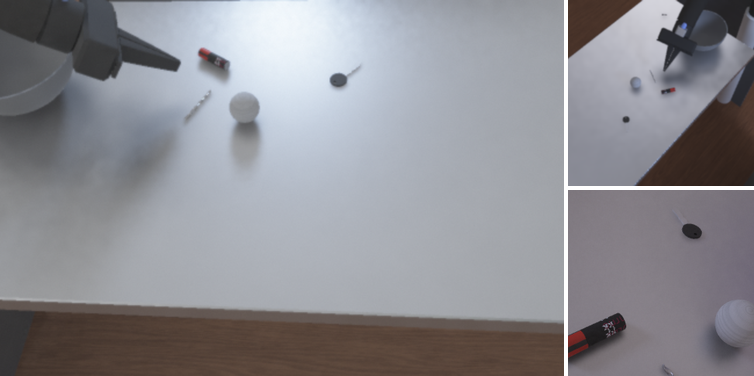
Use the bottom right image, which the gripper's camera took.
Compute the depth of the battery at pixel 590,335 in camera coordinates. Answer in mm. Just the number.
193
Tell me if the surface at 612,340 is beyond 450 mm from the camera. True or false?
False
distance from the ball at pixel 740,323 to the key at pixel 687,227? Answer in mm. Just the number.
154
